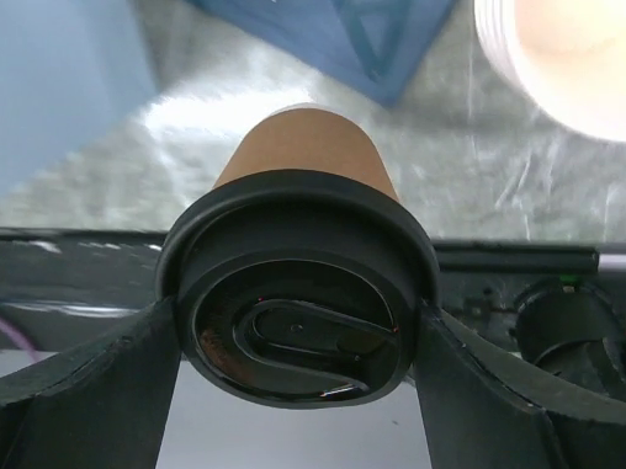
[request] Work out how much farther point 369,433 lies from the camera than point 513,303 does. (Unit: inches) No need to be exact. Tell me briefly.
[reply] Around 4 in deeper.
[request] What depth does the camera see point 88,3 at? (Unit: inches) No need to be exact. Tell me briefly.
[reply] Depth: 10 in.
[request] Compute the norm of the vector from point 344,11 to point 311,373. (Unit: inches) No need to be exact. Tell me briefly.
[reply] Roughly 8 in in a straight line.
[request] Next: depth of point 222,425 minus depth of point 344,11. (Unit: inches) No need to be exact. Tell me briefly.
[reply] Estimated 7 in.
[request] Give me the depth of point 311,373. (Unit: inches) No need to be exact. Tell me briefly.
[reply] About 6 in from the camera.
[request] How far away from the viewer does point 324,315 sit? (Unit: inches) No need to be exact. Tell me briefly.
[reply] That's 5 in.
